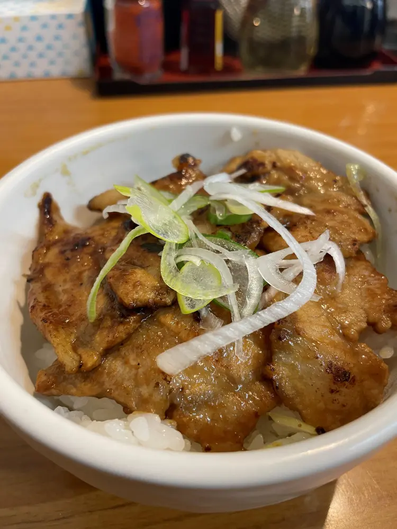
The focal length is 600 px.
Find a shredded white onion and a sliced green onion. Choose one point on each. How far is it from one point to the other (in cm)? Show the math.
Shredded white onion: at (249, 322), depth ≈ 16.3 cm
Sliced green onion: at (109, 268), depth ≈ 17.6 cm
Offset across the image ≈ 4.2 cm
Depth offset = 17.6 - 16.3 = 1.3 cm
Straight-line distance = sqrt(offset across the image^2 + depth offset^2) = sqrt(4.2^2 + 1.3^2) = 4.4 cm
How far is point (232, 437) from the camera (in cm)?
16.0
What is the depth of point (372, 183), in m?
0.208
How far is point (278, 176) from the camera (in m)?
0.214
